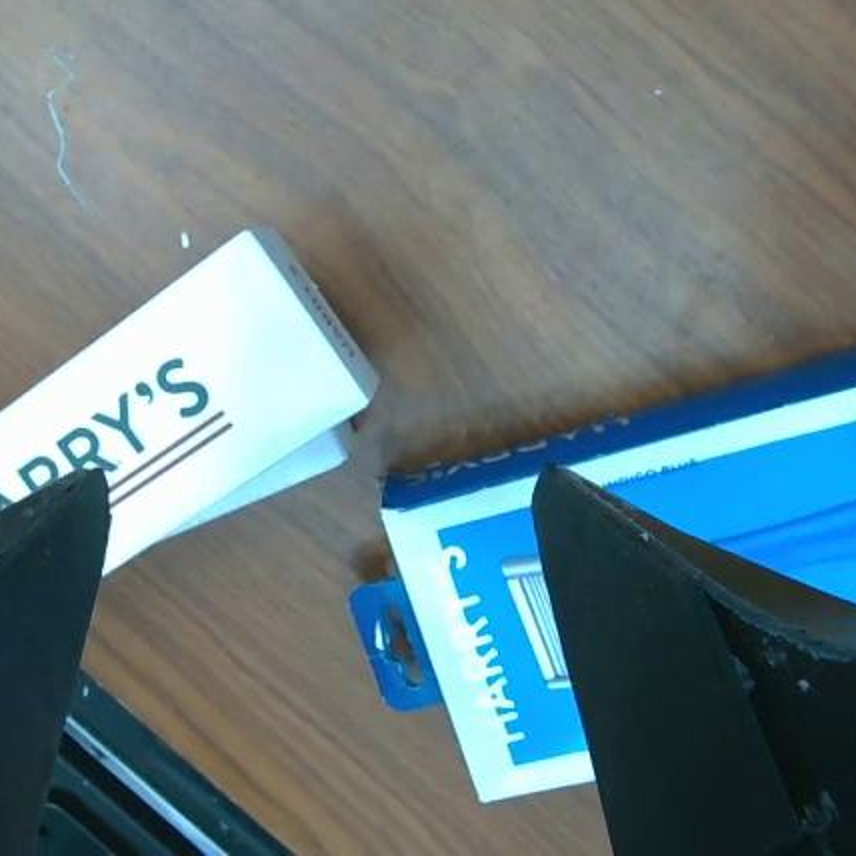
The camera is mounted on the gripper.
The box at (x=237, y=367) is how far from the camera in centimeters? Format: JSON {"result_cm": 21.0}
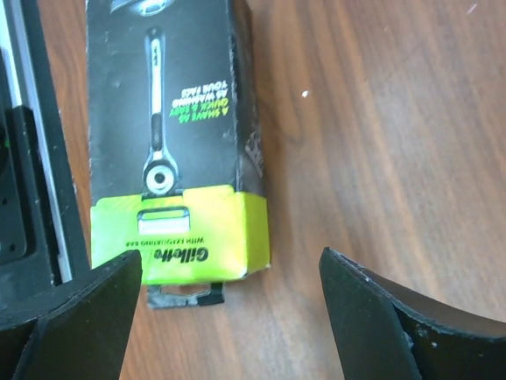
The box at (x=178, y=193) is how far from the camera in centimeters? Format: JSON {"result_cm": 19.1}
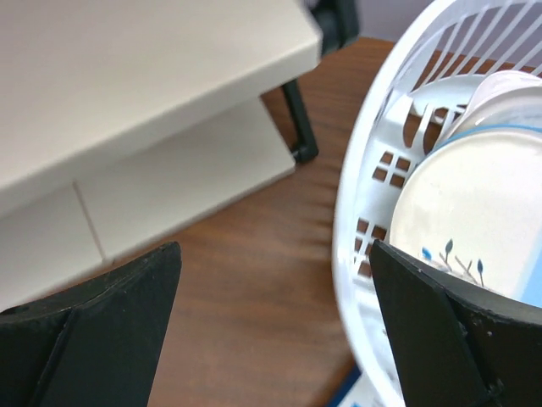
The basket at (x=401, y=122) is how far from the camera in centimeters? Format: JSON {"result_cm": 35.5}
